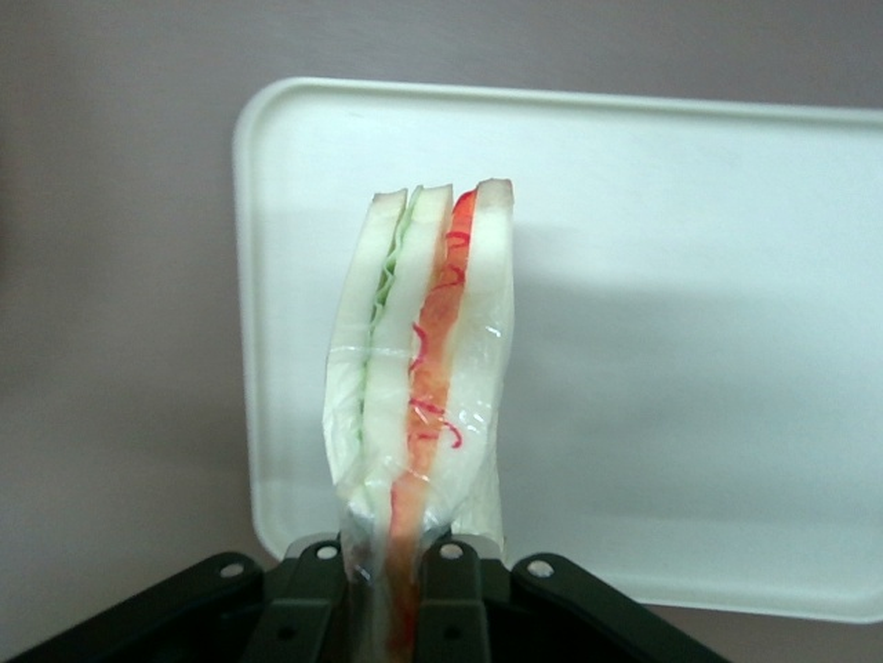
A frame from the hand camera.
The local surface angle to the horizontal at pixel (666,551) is 0 deg.
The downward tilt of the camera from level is 74 deg.
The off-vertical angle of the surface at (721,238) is 89 deg.
